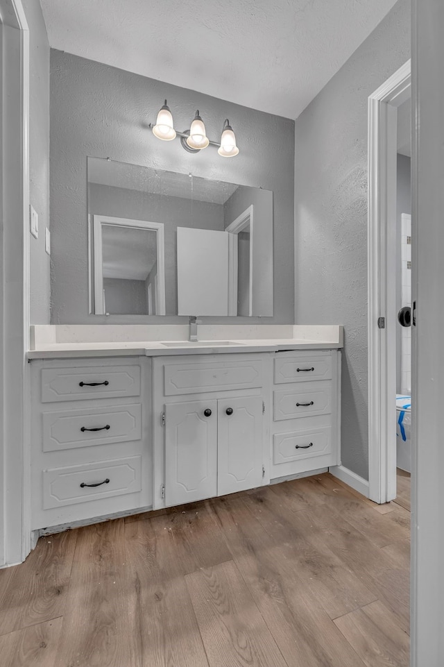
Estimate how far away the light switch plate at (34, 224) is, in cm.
139.1
